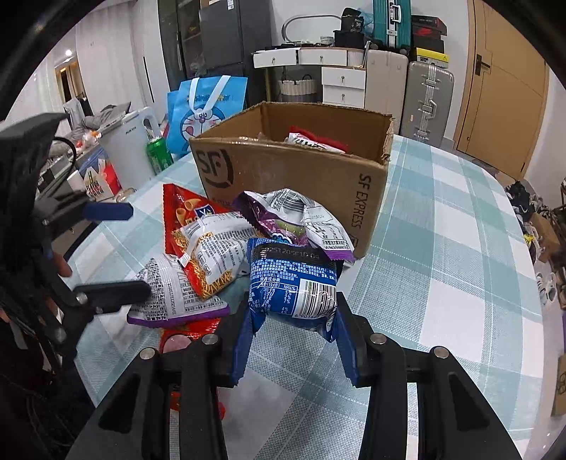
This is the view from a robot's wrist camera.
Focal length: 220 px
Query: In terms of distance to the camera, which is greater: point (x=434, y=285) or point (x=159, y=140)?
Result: point (x=159, y=140)
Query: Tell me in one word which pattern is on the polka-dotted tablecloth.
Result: Checkered
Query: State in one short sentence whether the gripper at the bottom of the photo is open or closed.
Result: The gripper is closed around a packet.
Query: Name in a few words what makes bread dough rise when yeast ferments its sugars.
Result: Carbon dioxide gas
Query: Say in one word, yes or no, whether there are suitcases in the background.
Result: Yes
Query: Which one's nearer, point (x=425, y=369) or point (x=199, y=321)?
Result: point (x=425, y=369)
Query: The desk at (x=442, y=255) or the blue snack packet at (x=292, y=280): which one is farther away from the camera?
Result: the desk
